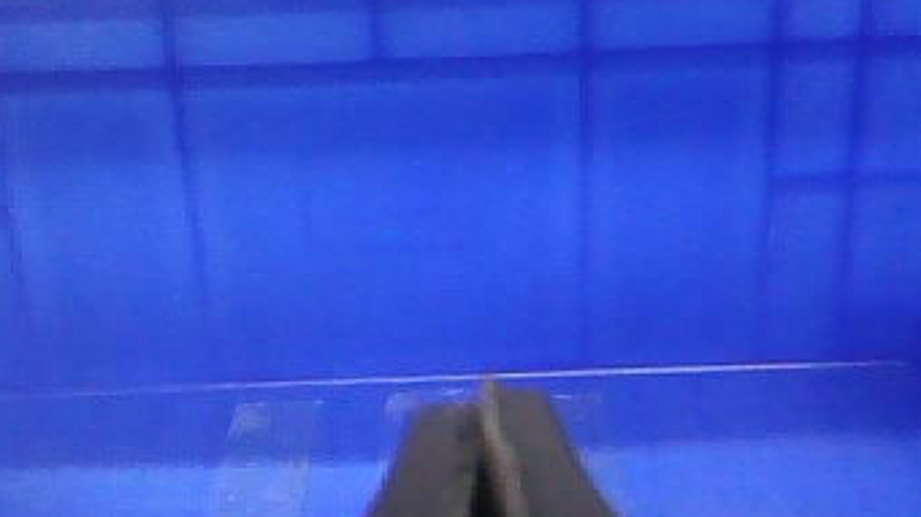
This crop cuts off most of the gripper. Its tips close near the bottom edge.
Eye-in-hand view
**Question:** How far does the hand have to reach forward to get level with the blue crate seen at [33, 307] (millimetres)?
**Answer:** The gripper's remaining advance to be level with the blue crate seen at [33, 307] is 335 millimetres.

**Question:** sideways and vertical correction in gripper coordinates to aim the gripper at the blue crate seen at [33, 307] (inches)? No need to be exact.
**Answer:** Aligning the claw with the blue crate seen at [33, 307] in the gripper's frame takes 6 inches to the left and 6 inches down.

